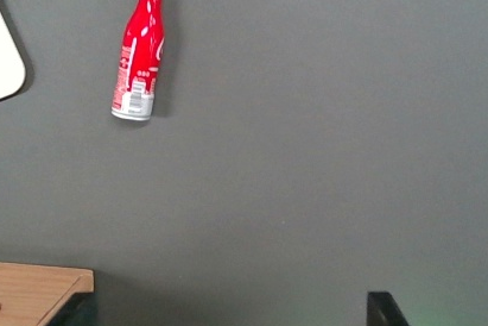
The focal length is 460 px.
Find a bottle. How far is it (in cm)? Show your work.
Location: (138, 62)
Endpoints: (121, 43), (162, 50)
Size in the image = sqrt((162 - 121)^2 + (50 - 43)^2) = 42 px
Actual size ≈ 5.3 cm
Depth = focal length * actual size / size in the image = 460 * 5.3 / 42 = 58.0 cm
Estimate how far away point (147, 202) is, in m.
0.673
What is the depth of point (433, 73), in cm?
63.6
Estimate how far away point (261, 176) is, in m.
0.665
